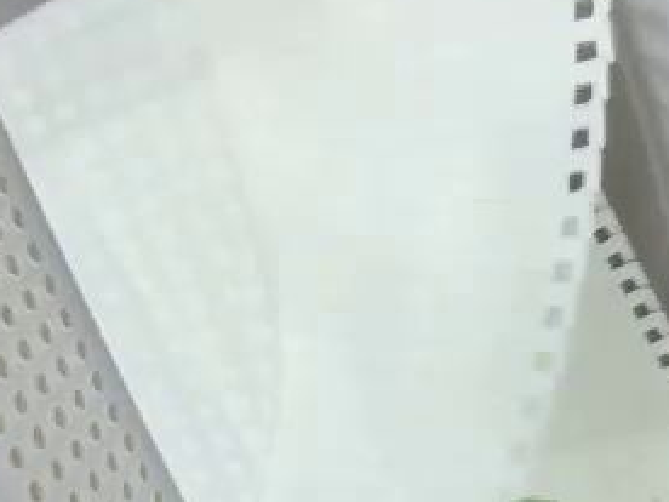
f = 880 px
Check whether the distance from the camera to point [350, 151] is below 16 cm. nope
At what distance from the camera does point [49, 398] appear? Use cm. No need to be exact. about 26 cm
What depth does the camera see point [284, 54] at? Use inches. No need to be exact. about 9 in
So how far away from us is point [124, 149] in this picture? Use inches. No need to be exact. about 10 in
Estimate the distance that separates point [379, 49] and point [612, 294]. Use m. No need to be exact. about 0.09 m
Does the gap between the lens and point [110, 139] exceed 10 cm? yep
